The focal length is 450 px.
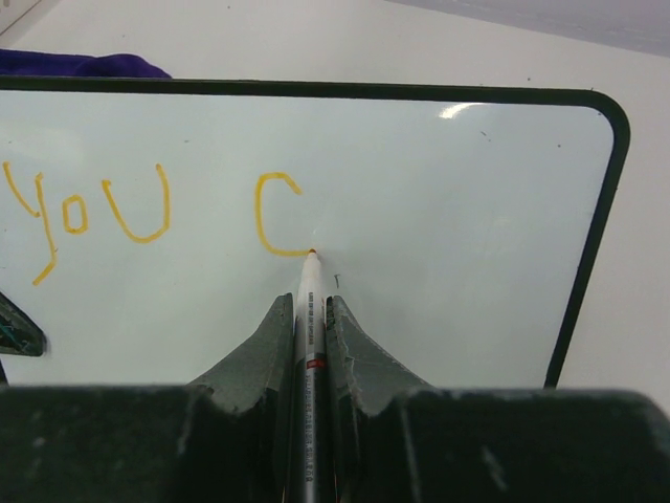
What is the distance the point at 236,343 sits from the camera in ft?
0.709

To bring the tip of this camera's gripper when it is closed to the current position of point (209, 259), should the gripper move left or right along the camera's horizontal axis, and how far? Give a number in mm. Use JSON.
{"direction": "left", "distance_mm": 49}

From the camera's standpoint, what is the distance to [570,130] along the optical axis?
0.567ft

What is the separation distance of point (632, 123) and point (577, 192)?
33.5 cm

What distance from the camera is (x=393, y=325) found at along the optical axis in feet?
0.677

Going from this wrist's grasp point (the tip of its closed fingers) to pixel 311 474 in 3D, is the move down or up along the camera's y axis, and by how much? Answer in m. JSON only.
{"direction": "down", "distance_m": 0.024}

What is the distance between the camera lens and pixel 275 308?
12.7 cm

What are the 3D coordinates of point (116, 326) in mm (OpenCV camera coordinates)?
(-108, 37, 218)

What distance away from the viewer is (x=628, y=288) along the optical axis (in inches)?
13.92

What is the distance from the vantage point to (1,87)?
0.177 meters

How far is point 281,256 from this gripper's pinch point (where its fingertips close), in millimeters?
55

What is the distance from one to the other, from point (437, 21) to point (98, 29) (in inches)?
14.73

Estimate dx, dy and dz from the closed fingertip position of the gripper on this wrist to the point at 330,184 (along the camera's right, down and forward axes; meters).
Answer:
(0.006, -0.045, 0.038)

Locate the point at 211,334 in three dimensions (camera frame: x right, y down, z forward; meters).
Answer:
(-0.060, 0.040, 0.216)

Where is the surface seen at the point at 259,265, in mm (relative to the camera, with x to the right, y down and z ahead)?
(-34, 6, 202)

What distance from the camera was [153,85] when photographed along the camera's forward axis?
176mm

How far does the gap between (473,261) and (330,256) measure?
0.061 m

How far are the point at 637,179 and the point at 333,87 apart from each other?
13.91 inches

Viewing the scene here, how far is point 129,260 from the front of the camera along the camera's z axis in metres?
0.204

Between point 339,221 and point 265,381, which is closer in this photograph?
point 265,381

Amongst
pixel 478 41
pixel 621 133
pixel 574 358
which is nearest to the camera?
pixel 621 133

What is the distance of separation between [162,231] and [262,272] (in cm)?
4.8

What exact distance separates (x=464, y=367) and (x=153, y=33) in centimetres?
47.8

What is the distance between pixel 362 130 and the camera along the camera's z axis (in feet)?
0.585

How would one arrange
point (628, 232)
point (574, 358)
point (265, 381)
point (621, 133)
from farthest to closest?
point (628, 232), point (574, 358), point (621, 133), point (265, 381)

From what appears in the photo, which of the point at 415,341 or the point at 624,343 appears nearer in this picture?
the point at 415,341

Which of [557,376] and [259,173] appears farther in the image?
[557,376]
